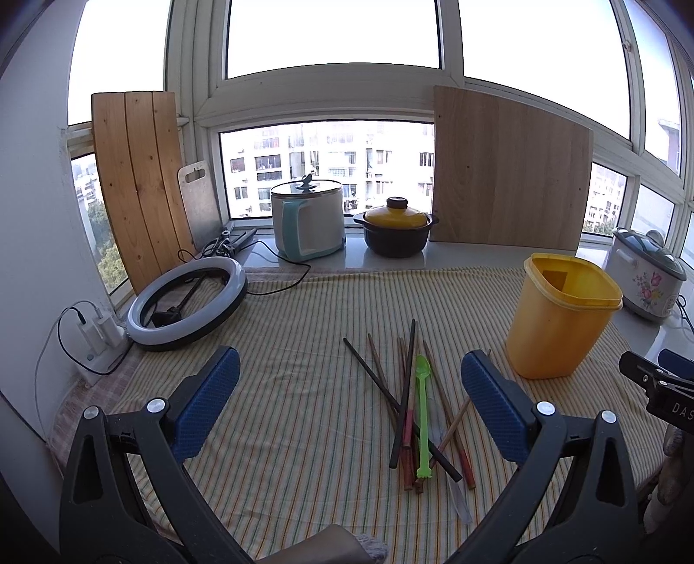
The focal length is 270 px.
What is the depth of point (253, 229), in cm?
72.3
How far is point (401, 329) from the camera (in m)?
0.391
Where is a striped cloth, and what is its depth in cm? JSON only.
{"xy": [292, 459], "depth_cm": 21.7}
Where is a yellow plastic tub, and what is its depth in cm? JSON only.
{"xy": [567, 302], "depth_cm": 20.7}
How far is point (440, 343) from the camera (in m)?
0.360
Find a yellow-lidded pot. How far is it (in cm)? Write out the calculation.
Location: (394, 216)
Edge pixels: (365, 212), (423, 212)
Size in the image = 423 - 365 = 58 px
True size ≈ 13.5 cm
Distance = focal length · true size / size in the image = 270 · 13.5 / 58 = 62.8 cm
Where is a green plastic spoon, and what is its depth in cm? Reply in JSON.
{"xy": [423, 371], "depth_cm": 30.9}
